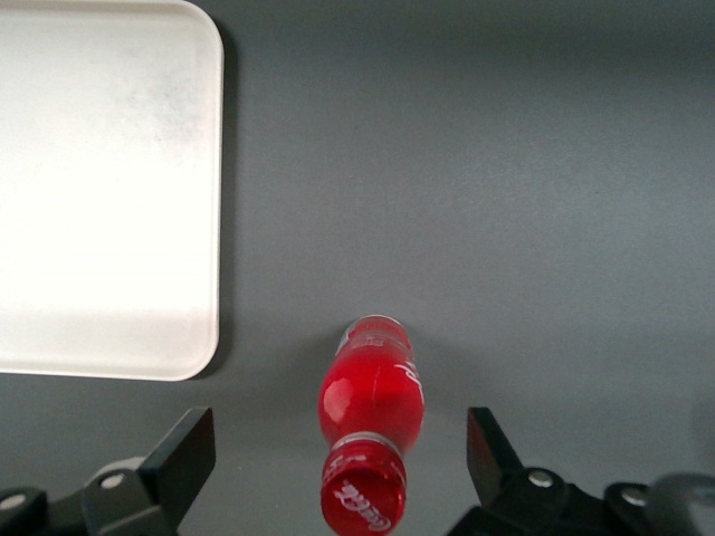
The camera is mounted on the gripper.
the surface at (211,372) depth estimate: 32 cm.
the surface at (244,480) distance to camera: 33 cm.
viewer distance to the surface at (160,214): 31 cm.
